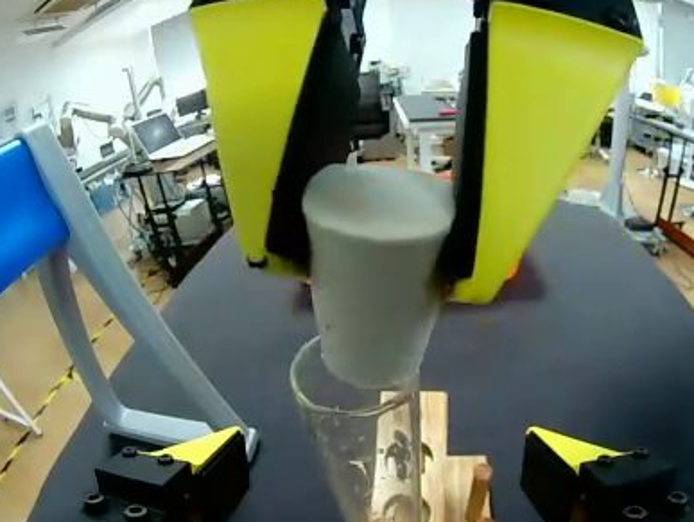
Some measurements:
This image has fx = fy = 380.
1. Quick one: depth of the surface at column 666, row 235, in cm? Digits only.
188.6
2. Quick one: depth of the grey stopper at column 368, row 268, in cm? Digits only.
6.6
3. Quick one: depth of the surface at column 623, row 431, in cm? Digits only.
22.1
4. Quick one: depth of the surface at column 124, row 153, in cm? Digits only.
284.2
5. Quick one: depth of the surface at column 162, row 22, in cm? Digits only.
466.0
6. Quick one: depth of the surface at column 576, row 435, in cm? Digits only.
23.2
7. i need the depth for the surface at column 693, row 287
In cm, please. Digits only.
141.6
